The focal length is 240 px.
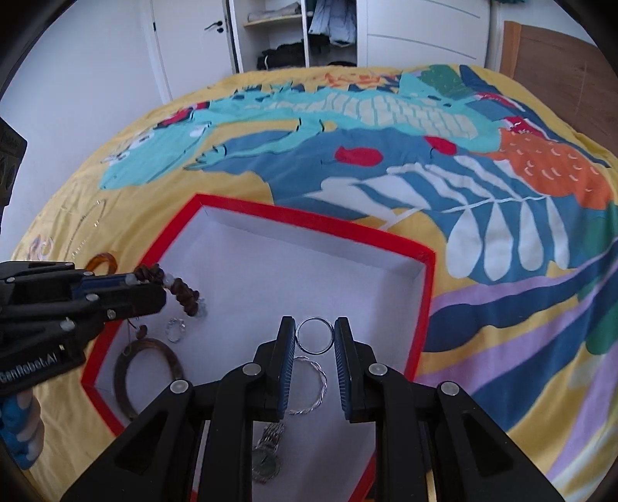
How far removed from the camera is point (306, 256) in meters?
0.19

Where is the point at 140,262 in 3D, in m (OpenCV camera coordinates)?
(-0.141, 0.000, 0.156)

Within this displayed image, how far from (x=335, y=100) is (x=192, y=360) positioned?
0.52m

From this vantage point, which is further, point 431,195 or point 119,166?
point 119,166

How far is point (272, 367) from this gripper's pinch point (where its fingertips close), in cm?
5.1

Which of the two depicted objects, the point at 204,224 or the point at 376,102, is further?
the point at 376,102

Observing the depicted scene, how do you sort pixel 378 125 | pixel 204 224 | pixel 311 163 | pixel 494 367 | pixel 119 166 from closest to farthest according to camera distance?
pixel 494 367 < pixel 204 224 < pixel 311 163 < pixel 378 125 < pixel 119 166

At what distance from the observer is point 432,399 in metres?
0.07

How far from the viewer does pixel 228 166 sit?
285mm

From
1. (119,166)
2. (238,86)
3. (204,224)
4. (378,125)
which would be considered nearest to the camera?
(204,224)

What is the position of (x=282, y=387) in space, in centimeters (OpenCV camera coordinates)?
(-1.1, 4.3, 7.3)

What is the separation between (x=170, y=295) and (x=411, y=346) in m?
0.19

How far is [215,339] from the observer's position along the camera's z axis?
6.09 inches

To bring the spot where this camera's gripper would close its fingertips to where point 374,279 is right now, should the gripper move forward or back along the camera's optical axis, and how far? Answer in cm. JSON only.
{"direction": "forward", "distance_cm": 4.1}

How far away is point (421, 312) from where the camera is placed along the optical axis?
5.01 inches

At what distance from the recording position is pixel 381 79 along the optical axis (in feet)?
1.84

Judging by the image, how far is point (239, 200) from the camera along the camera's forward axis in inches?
7.15

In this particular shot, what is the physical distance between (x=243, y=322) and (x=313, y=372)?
0.06 m

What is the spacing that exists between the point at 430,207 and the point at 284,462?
237mm

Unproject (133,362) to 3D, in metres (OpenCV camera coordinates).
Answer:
(-0.151, 0.083, 0.144)

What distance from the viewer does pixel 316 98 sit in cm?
45.0

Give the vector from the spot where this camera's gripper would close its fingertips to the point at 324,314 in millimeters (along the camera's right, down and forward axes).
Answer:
(6, -1, 33)

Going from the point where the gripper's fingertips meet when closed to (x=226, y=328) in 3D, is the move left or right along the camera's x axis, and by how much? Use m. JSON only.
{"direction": "left", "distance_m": 0.064}

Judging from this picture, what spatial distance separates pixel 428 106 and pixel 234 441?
62.3 centimetres

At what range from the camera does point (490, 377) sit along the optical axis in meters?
0.11

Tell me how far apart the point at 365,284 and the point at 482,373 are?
105 mm

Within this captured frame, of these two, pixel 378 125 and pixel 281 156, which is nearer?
pixel 281 156
